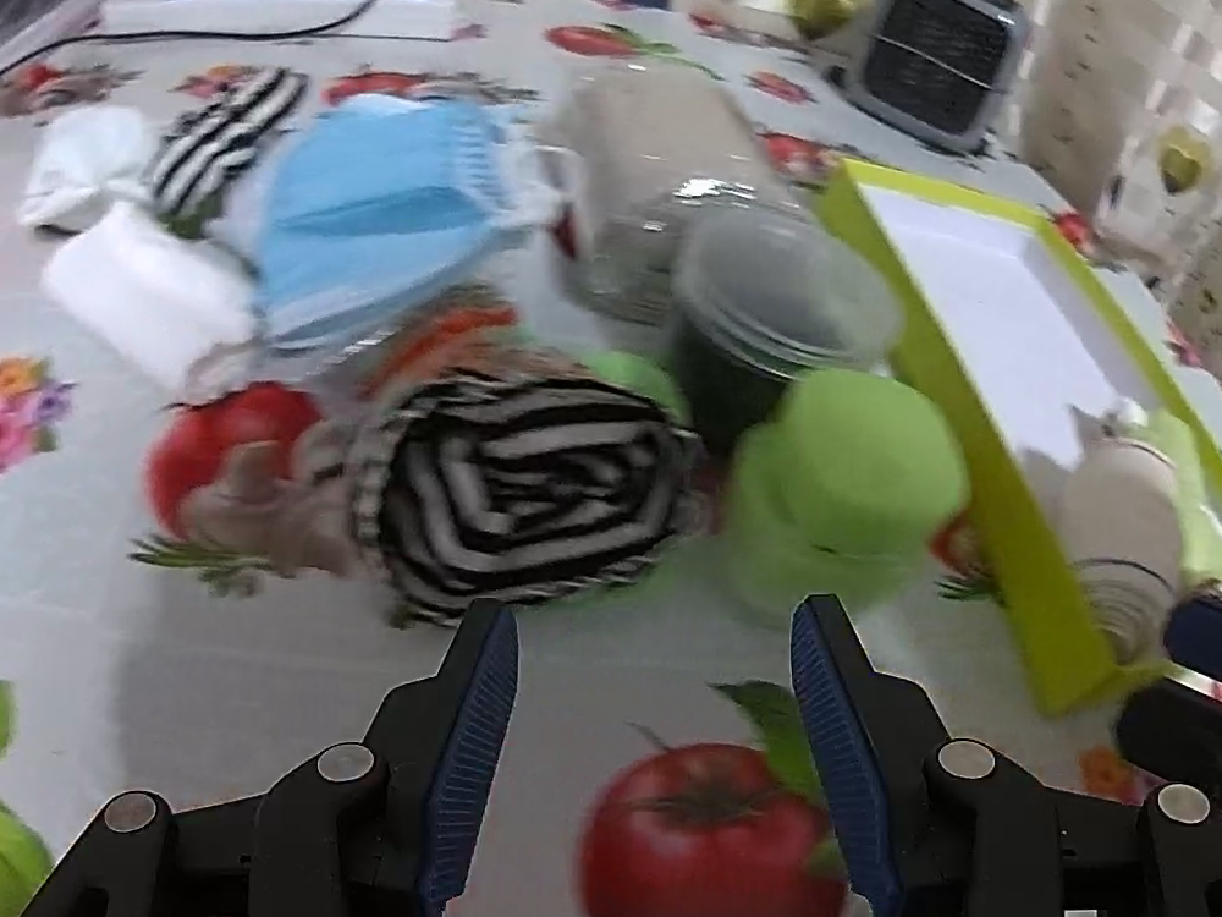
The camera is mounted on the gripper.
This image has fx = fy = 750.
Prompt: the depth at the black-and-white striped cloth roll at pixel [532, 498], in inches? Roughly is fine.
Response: Approximately 7 inches.

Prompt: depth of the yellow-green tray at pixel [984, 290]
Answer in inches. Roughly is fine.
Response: Approximately 15 inches.

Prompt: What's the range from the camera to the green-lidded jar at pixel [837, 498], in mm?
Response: Approximately 166 millimeters.

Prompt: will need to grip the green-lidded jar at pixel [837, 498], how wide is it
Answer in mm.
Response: Approximately 56 millimeters.

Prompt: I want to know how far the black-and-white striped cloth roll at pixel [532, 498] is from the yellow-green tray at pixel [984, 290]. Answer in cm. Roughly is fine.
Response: Approximately 30 centimeters.

